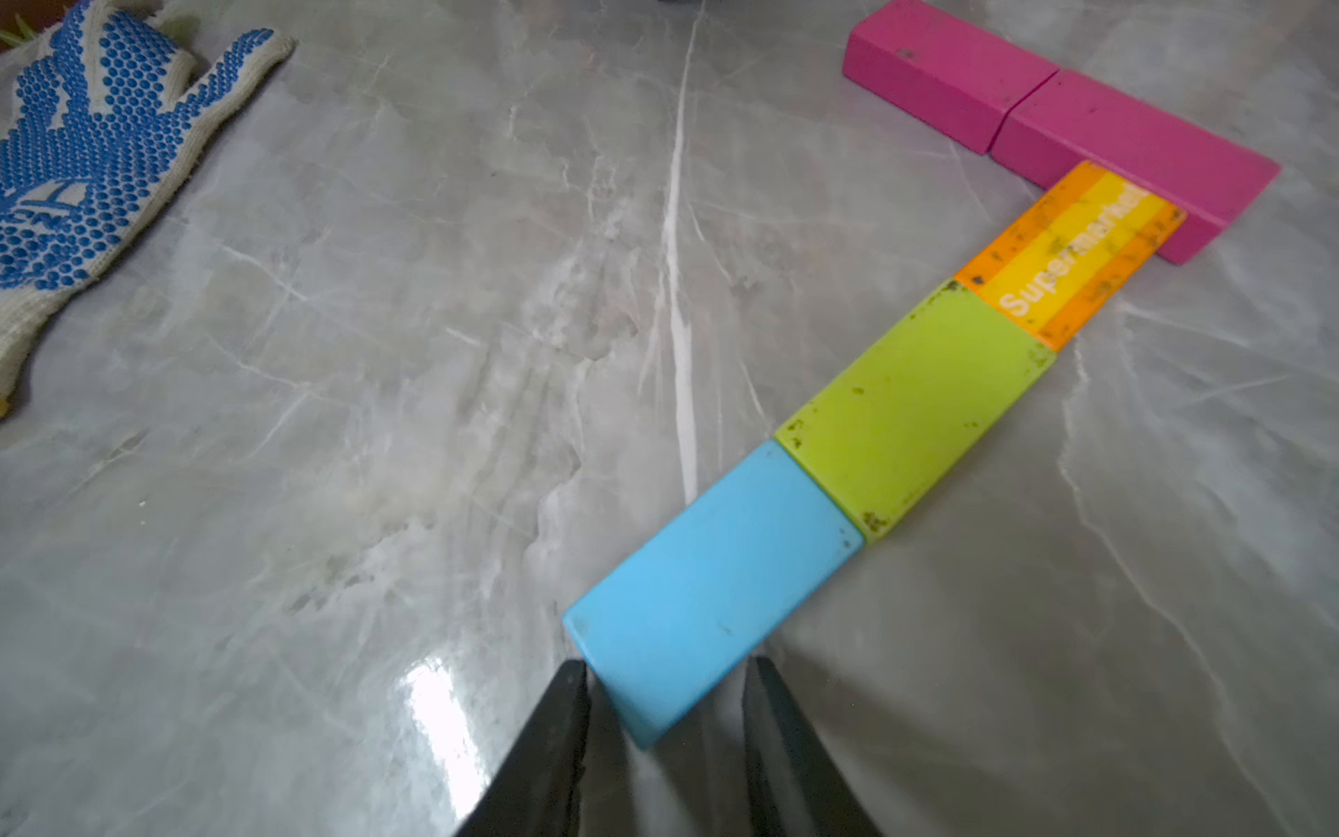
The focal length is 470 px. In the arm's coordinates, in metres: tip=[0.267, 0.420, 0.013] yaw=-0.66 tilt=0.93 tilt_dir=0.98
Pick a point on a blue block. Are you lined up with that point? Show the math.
Blue block: pixel (694, 600)
Where the gripper would land, going straight down: (668, 686)
Gap right in the image: about 0.006 m
Gap up in the image: about 0.015 m
Image right, in the arm's axes = (cos(yaw), sin(yaw)) = (cos(-0.66), sin(-0.66)) = (0.790, -0.613)
Image up, in the arm's axes = (-sin(yaw), cos(yaw)) = (0.613, 0.790)
Move = gap right * image right + gap up * image up = 0.006 * (0.790, -0.613) + 0.015 * (0.613, 0.790) = (0.014, 0.008) m
New position = tip + move = (0.267, 0.420) + (0.014, 0.008) = (0.281, 0.428) m
Length of the move = sqrt(0.014^2 + 0.008^2) = 0.016 m
Lined up (within 0.02 m)? 0.016 < 0.02, so yes
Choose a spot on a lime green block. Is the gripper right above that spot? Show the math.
Lime green block: pixel (881, 434)
Where the gripper would land, going straight down: (668, 686)
Gap right in the image: about 0.048 m
Gap up in the image: about 0.046 m
Image right, in the arm's axes = (cos(yaw), sin(yaw)) = (cos(-0.66), sin(-0.66)) = (0.790, -0.613)
Image up, in the arm's axes = (-sin(yaw), cos(yaw)) = (0.613, 0.790)
Move = gap right * image right + gap up * image up = 0.048 * (0.790, -0.613) + 0.046 * (0.613, 0.790) = (0.066, 0.007) m
New position = tip + move = (0.267, 0.420) + (0.066, 0.007) = (0.333, 0.427) m
Length of the move = sqrt(0.066^2 + 0.007^2) = 0.066 m
Lined up (within 0.02 m)? 0.066 >= 0.02, so no
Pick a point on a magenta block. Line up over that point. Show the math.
Magenta block: pixel (1076, 120)
Where the gripper would land, going straight down: (668, 686)
Gap right in the image: about 0.119 m
Gap up in the image: about 0.135 m
Image right, in the arm's axes = (cos(yaw), sin(yaw)) = (cos(-0.66), sin(-0.66)) = (0.790, -0.613)
Image up, in the arm's axes = (-sin(yaw), cos(yaw)) = (0.613, 0.790)
Move = gap right * image right + gap up * image up = 0.119 * (0.790, -0.613) + 0.135 * (0.613, 0.790) = (0.177, 0.034) m
New position = tip + move = (0.267, 0.420) + (0.177, 0.034) = (0.444, 0.454) m
Length of the move = sqrt(0.177^2 + 0.034^2) = 0.180 m
Lined up before moving (within 0.02 m)? 0.180 >= 0.02, so no
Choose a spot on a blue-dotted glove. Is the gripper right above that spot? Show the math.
Blue-dotted glove: pixel (109, 132)
Where the gripper would land, going straight down: (668, 686)
Gap right in the image: about -0.232 m
Gap up in the image: about 0.186 m
Image right, in the arm's axes = (cos(yaw), sin(yaw)) = (cos(-0.66), sin(-0.66)) = (0.790, -0.613)
Image up, in the arm's axes = (-sin(yaw), cos(yaw)) = (0.613, 0.790)
Move = gap right * image right + gap up * image up = -0.232 * (0.790, -0.613) + 0.186 * (0.613, 0.790) = (-0.069, 0.289) m
New position = tip + move = (0.267, 0.420) + (-0.069, 0.289) = (0.198, 0.709) m
Length of the move = sqrt((-0.069)^2 + 0.289^2) = 0.297 m
Lined up (within 0.02 m)? 0.297 >= 0.02, so no
